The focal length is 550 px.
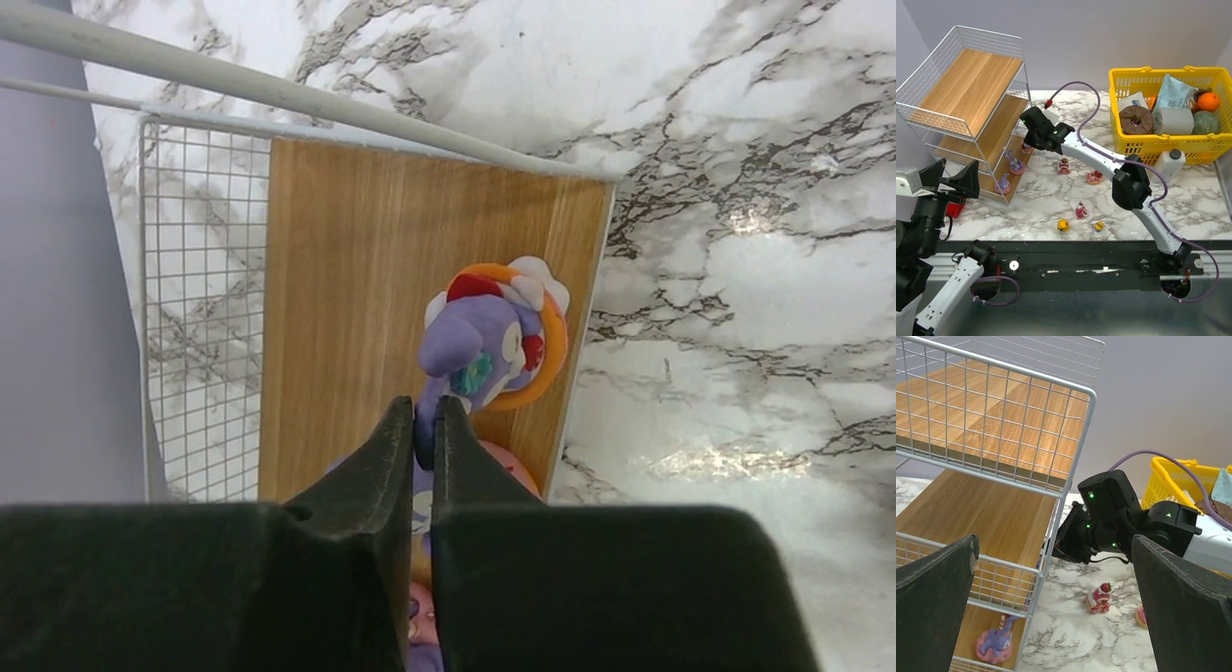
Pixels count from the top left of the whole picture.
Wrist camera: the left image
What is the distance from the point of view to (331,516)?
7.3cm

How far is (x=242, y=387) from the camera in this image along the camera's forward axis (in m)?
0.372

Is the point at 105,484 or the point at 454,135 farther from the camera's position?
the point at 105,484

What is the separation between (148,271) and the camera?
411mm

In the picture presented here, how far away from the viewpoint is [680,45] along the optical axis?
0.195 meters

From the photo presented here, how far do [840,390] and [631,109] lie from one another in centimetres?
12.5

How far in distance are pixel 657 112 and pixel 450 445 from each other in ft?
0.533

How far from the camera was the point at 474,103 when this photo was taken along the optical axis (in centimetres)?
24.3

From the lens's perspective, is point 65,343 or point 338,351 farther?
point 65,343

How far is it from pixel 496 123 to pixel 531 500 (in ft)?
0.641

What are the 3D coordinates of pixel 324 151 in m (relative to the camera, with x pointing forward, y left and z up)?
(0.279, 0.065, 0.095)

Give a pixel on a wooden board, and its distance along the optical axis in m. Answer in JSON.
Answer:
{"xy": [350, 309], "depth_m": 0.287}

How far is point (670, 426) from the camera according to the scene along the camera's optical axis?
0.220m

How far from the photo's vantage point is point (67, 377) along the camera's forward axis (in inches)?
16.99

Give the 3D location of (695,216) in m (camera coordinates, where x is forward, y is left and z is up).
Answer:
(0.203, -0.090, 0.045)

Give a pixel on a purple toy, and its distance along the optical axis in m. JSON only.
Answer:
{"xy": [483, 351], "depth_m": 0.158}

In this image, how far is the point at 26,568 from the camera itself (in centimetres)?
3.2

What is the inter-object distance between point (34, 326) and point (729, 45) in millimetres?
481

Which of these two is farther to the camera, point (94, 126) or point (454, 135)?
point (94, 126)
